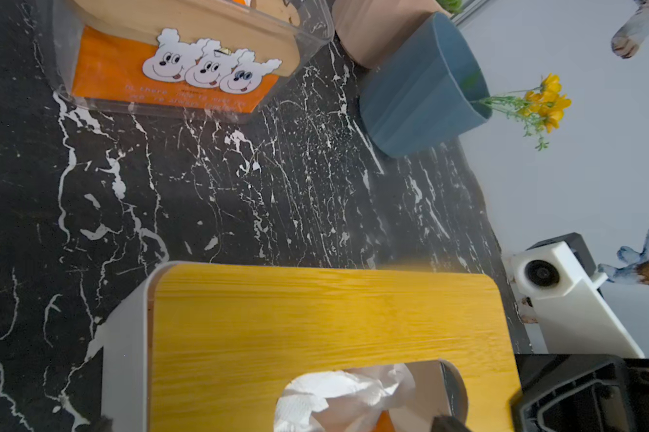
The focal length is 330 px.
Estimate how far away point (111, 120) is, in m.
0.232
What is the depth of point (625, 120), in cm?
52.7
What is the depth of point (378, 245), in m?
0.392
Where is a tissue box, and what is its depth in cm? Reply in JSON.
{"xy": [214, 334], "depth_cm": 12.7}
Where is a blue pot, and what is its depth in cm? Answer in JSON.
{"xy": [416, 110], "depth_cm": 38.5}
